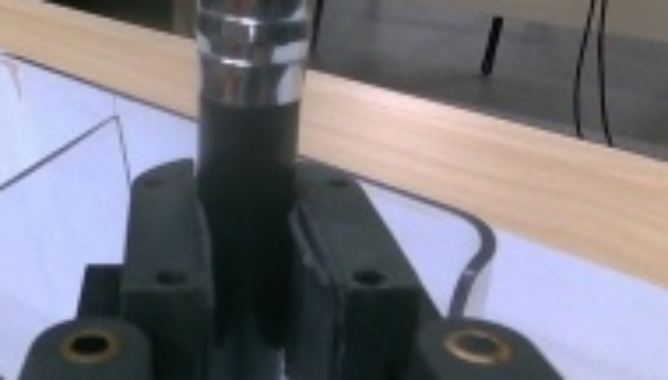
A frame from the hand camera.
Question: Is it the spot at (441, 357) or the spot at (451, 26) that's closer to the camera? Tell me briefly.
Answer: The spot at (441, 357) is closer to the camera.

Question: How far off is the spot at (557, 51) from whoever took this picture? Tell me briefly.
Answer: The camera is 1.84 m from the spot at (557, 51).

Question: How far is the spot at (159, 89) from me, looking through this camera? Tell me briefly.
Answer: The camera is 0.41 m from the spot at (159, 89).

Question: How far back from the lens is the spot at (476, 93)? Tell me briefly.
Answer: Depth: 1.71 m.

